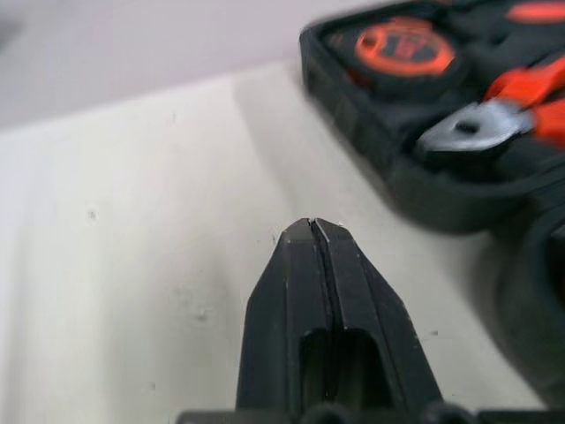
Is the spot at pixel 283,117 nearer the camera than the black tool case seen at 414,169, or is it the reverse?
black tool case seen at 414,169
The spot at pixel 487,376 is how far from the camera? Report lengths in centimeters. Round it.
10
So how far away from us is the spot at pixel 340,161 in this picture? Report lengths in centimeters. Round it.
15
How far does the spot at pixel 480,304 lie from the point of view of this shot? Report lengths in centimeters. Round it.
11
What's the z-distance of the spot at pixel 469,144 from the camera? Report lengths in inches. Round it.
5
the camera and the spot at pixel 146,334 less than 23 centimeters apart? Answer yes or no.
Yes.
